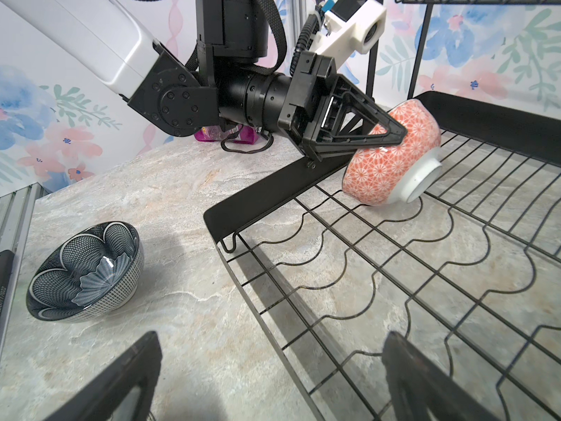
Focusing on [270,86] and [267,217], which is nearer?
[270,86]

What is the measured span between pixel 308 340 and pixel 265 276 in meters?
0.08

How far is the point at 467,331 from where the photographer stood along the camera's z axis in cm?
21.2

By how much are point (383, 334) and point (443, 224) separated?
0.488 ft

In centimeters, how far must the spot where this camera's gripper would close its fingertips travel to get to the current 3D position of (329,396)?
14.3

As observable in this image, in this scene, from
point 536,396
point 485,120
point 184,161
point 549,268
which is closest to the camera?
point 536,396

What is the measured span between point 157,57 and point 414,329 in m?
0.32

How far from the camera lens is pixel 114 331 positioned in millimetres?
258

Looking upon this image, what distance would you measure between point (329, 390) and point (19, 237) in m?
0.53

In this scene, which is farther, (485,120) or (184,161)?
(184,161)

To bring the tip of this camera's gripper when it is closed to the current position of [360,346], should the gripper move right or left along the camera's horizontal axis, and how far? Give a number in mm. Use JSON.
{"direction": "right", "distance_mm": 74}

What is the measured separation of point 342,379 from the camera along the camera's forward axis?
202 mm

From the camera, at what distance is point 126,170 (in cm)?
49.2

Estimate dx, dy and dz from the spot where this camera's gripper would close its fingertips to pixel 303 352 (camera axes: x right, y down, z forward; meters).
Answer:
(0.022, 0.072, 0.124)

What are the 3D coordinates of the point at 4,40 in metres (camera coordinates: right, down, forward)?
(-0.464, -0.267, 0.381)

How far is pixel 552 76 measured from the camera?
34.0 centimetres

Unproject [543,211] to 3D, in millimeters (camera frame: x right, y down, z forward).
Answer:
(299, 1, 277)

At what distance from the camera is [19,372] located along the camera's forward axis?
0.786 ft

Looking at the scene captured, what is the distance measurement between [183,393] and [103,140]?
0.54 m

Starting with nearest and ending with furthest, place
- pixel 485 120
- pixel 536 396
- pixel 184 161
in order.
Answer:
pixel 536 396, pixel 485 120, pixel 184 161

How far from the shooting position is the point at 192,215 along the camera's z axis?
1.211 ft

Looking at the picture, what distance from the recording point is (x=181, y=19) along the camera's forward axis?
0.51 meters

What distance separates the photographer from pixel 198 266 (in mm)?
302

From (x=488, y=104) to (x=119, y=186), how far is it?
0.62 meters

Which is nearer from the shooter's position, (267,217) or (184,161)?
(267,217)

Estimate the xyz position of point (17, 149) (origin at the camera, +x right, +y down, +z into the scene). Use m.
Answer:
(-0.529, -0.113, 0.457)

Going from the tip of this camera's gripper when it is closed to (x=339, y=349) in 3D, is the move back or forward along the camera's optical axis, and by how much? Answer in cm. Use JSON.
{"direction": "forward", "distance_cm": 12.1}
